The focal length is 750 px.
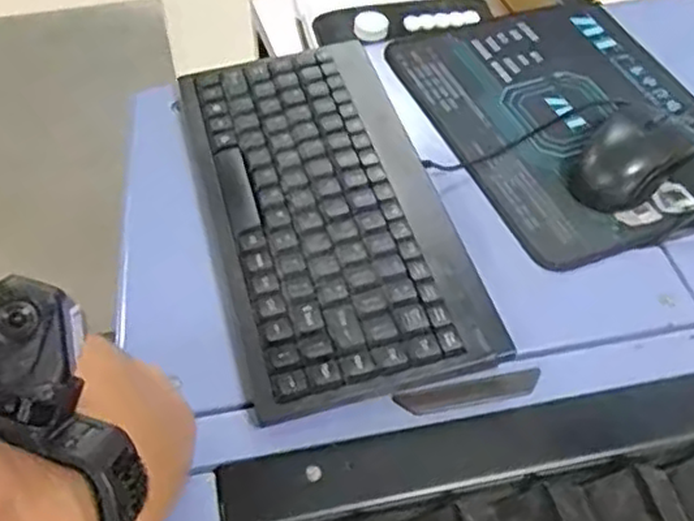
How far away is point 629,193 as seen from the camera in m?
0.512

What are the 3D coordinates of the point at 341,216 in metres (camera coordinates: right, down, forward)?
(-0.004, -0.028, 0.477)

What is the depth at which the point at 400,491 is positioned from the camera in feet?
1.303

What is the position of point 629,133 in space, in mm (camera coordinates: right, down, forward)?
(198, -89, 527)

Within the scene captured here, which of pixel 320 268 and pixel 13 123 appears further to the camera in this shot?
pixel 13 123

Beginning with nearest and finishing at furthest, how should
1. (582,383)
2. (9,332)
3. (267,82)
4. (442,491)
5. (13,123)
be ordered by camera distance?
(9,332) < (442,491) < (582,383) < (267,82) < (13,123)

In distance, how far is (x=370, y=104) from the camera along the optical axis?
542 mm

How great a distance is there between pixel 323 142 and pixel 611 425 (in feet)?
0.839

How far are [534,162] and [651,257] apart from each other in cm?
10.6

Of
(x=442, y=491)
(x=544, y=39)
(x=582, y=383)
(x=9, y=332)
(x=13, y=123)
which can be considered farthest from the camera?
(x=13, y=123)

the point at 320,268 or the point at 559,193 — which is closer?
the point at 320,268

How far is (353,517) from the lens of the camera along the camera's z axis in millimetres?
390

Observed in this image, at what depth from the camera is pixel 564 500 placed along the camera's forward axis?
0.403 meters

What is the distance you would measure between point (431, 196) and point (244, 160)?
0.426 ft

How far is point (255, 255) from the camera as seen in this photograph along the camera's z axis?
456 millimetres

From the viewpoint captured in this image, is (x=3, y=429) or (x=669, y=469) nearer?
(x=3, y=429)

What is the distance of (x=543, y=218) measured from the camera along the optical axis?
0.508 metres

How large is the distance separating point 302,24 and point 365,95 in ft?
2.071

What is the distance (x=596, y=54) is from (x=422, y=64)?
0.150m

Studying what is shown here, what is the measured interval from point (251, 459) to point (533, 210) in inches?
9.99

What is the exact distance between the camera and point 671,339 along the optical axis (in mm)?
462

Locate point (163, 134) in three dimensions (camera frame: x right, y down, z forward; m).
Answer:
(-0.138, -0.095, 0.553)

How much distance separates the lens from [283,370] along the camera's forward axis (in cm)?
41.2
